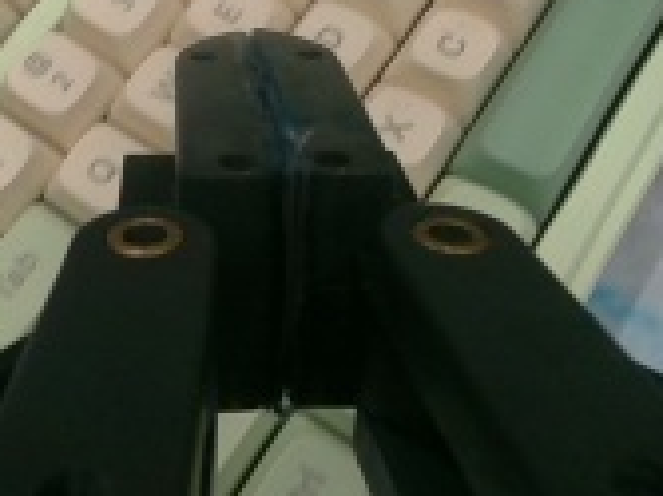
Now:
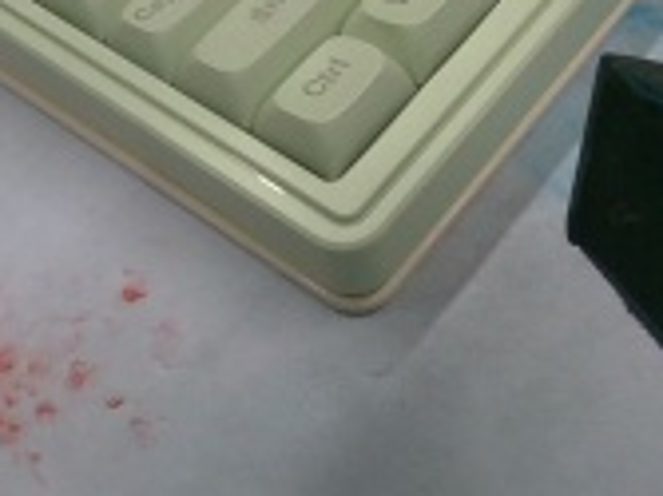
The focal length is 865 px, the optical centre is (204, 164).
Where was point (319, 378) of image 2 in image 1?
out of view
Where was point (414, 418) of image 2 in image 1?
out of view
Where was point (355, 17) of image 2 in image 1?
hidden
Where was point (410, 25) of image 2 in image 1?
hidden
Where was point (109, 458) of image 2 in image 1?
out of view
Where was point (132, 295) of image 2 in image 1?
out of view
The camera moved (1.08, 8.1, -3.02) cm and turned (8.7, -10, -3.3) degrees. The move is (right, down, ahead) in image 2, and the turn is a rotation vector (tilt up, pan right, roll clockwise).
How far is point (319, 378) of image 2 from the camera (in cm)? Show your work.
In image 1: out of view, so can't triangulate
Depth ≈ 14.2 cm
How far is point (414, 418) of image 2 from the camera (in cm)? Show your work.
In image 1: out of view, so can't triangulate
Depth ≈ 13.4 cm
